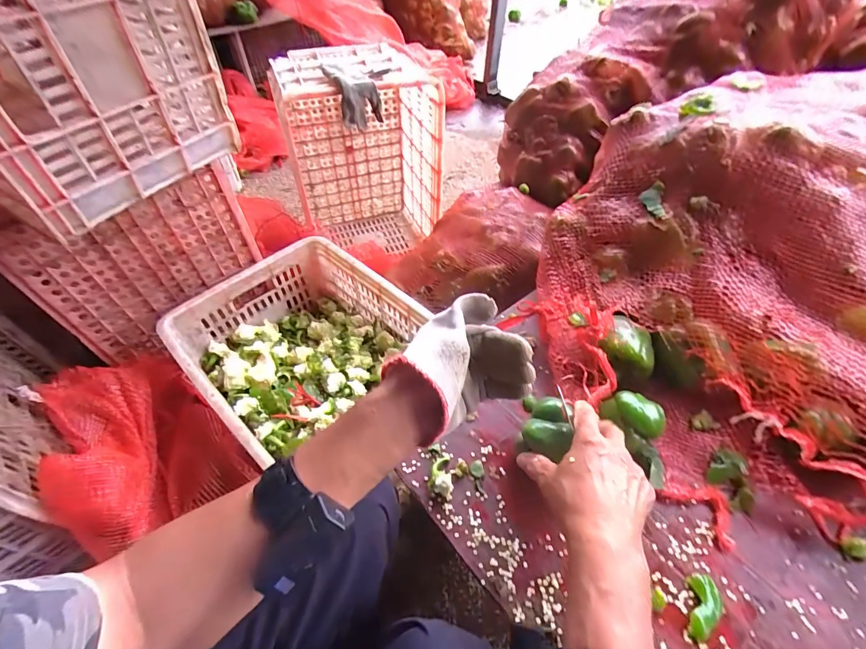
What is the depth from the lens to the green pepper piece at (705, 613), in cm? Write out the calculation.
Edges: (705, 574), (705, 643)
Real span parallel to the image plane ~ 6.6 cm
Apparent span = 643 - 574 = 69 px
Focal length ~ 390 px
Distance from the camera = focal length * real span / apparent span = 390 * 6.6 / 69 = 37.3 cm
